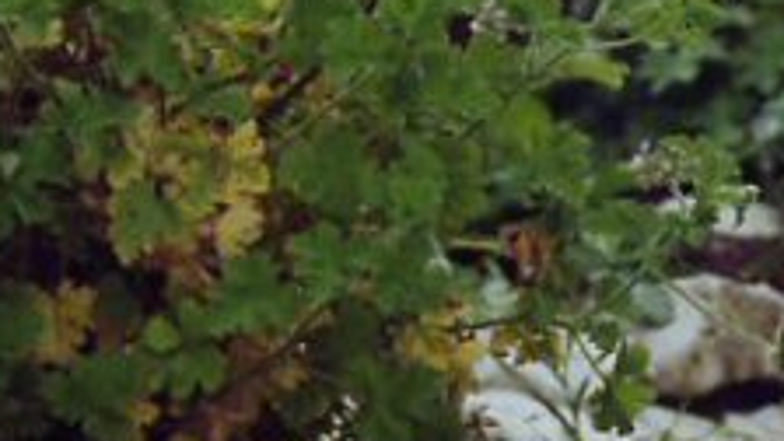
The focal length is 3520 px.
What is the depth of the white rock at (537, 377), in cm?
401.6
